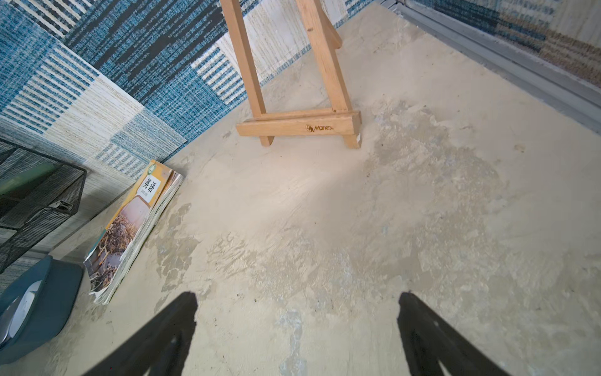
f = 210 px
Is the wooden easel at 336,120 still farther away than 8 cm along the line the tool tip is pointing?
Yes
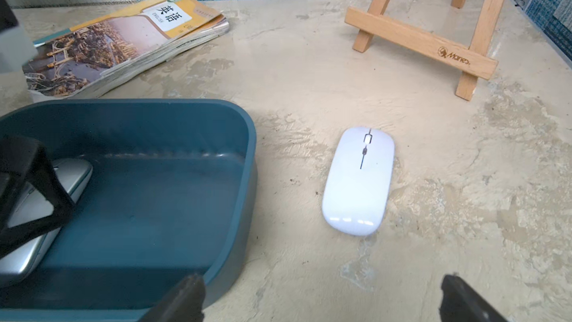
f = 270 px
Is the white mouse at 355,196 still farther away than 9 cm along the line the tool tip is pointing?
Yes
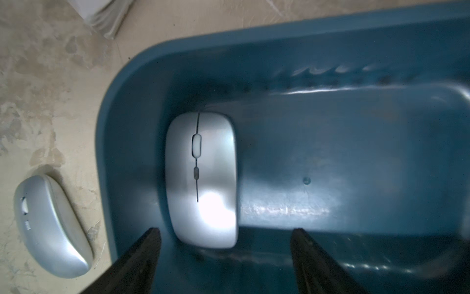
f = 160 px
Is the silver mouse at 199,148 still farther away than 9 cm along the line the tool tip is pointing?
No
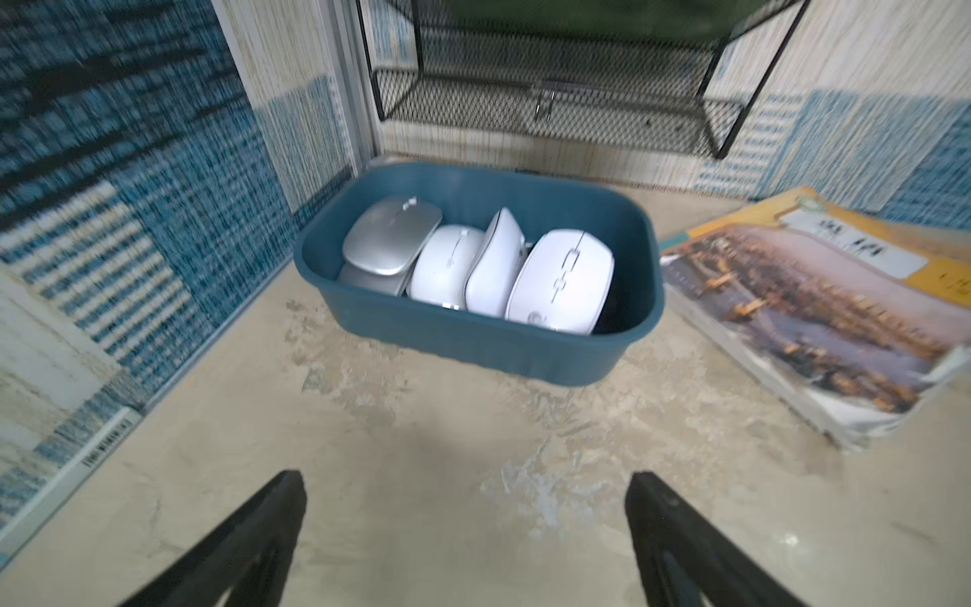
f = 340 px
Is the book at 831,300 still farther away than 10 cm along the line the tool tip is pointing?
Yes
